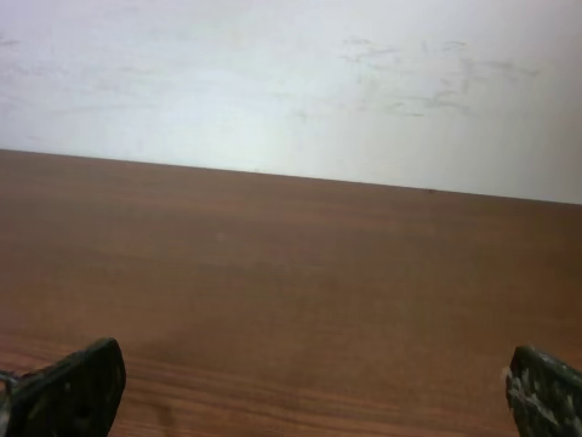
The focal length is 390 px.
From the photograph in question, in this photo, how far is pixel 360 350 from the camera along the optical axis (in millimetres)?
324

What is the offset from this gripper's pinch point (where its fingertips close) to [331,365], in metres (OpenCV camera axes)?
(0.026, 0.082, 0.214)

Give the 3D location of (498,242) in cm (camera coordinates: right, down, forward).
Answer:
(26.1, 3.0, 47.5)

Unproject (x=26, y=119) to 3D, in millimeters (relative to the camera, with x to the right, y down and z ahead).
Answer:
(-435, -163, 676)

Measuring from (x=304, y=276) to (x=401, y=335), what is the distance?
0.117 m

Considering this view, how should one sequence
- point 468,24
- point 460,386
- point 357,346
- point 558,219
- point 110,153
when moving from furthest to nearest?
1. point 110,153
2. point 558,219
3. point 468,24
4. point 357,346
5. point 460,386

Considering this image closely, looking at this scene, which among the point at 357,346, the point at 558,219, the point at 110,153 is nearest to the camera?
the point at 357,346

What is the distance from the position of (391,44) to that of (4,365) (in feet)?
1.760

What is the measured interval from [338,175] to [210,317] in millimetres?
344

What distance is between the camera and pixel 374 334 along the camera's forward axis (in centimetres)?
33.9

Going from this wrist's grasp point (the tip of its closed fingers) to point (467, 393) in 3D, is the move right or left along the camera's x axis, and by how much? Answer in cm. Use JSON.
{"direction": "right", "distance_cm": 12.6}

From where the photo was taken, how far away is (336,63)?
547mm

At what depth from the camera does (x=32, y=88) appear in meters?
0.647

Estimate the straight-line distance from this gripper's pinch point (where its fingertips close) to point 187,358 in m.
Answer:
0.249

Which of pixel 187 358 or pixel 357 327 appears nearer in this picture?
pixel 187 358

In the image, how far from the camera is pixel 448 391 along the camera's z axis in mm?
289

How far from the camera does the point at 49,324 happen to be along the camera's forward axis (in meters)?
0.346

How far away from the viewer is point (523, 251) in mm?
457

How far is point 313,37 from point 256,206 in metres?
0.246

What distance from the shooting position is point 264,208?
538 millimetres

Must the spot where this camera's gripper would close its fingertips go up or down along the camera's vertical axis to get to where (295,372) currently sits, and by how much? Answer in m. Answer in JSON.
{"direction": "down", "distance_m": 0.084}

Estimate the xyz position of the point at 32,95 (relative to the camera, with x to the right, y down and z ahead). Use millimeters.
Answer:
(-411, -196, 654)

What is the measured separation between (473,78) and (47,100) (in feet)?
2.135

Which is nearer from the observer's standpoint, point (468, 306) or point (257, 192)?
point (468, 306)

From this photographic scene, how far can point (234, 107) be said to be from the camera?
0.603 meters

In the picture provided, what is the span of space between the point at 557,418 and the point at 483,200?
1.850 feet

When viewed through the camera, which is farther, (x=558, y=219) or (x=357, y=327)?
(x=558, y=219)
